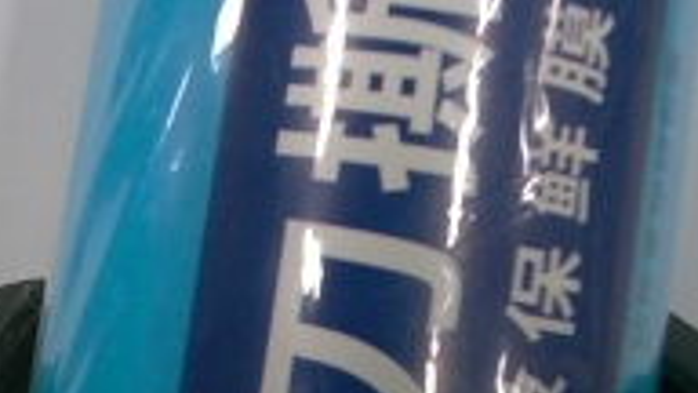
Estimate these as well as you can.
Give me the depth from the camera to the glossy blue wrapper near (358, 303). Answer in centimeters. 5.9 centimeters
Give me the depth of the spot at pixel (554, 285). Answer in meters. 0.063 meters
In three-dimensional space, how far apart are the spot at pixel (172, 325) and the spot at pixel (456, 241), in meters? 0.023 meters
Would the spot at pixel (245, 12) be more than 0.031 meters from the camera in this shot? yes
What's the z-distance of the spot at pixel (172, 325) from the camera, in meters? 0.060 meters
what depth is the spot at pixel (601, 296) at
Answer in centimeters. 6.5 centimeters
